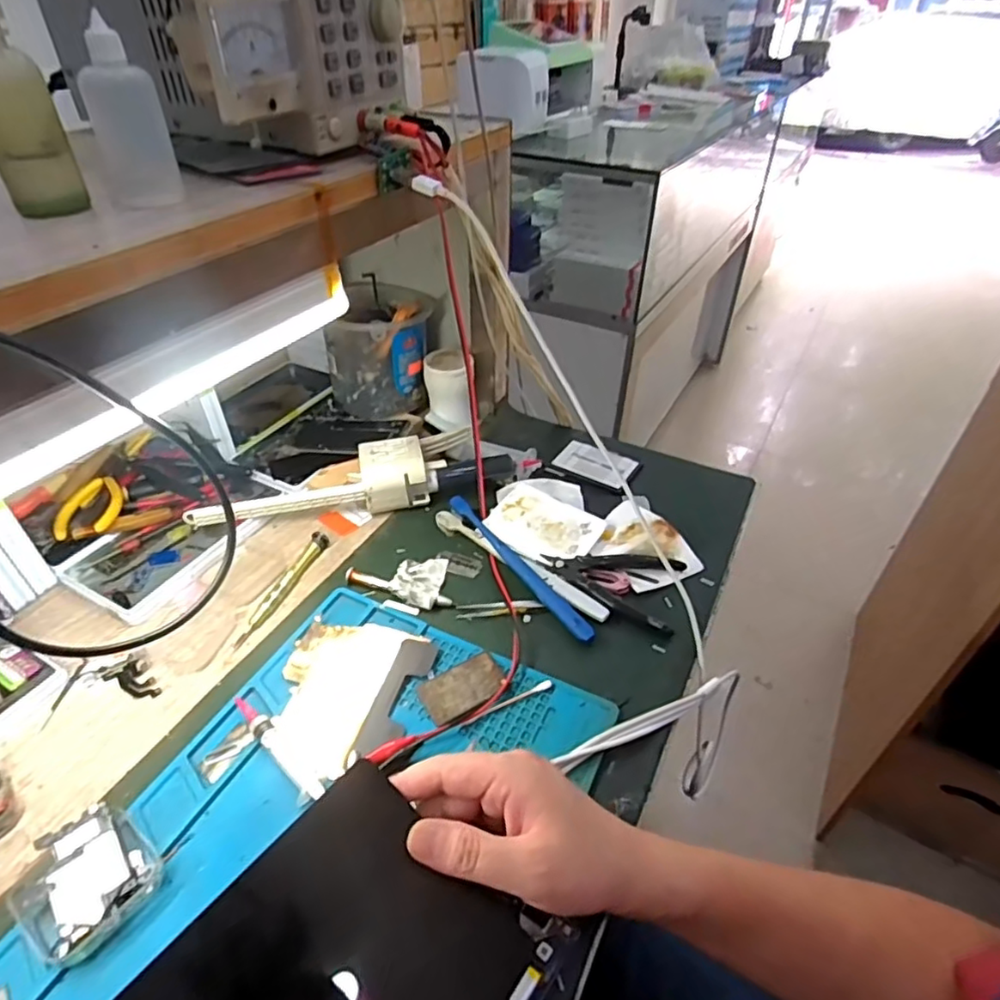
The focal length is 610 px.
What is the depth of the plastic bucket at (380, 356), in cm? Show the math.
Edges: (373, 274), (373, 420)
Real size across the line of sight ≈ 16.7 cm
Size in the image = 420 − 274 = 146 px
Depth = focal length × real size ÷ size in the image = 610 × 16.7 ÷ 146 = 69.8 cm
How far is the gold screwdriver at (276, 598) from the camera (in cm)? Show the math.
Edges: (325, 533), (234, 647)
Real size across the line of sight ≈ 12.4 cm
Size in the image = √((325 − 234)² + (647 − 533)²) = 146 px
Depth = focal length × real size ÷ size in the image = 610 × 12.4 ÷ 146 = 51.8 cm
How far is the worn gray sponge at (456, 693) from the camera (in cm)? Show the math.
Edges: (424, 708), (502, 668)
Real size across the line of sight ≈ 6.4 cm
Size in the image = √((502 − 424)² + (708 − 668)²) = 88 px
Depth = focal length × real size ÷ size in the image = 610 × 6.4 ÷ 88 = 44.4 cm
